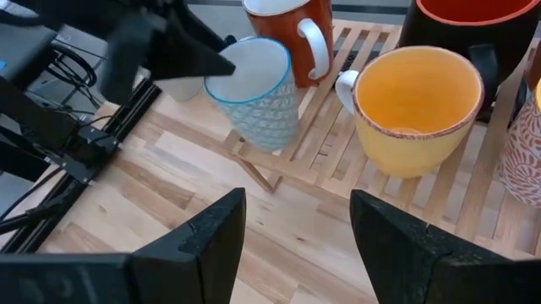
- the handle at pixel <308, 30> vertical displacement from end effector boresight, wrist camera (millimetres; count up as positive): +74
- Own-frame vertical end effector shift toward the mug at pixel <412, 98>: up
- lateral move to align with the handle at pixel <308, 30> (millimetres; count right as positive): +23
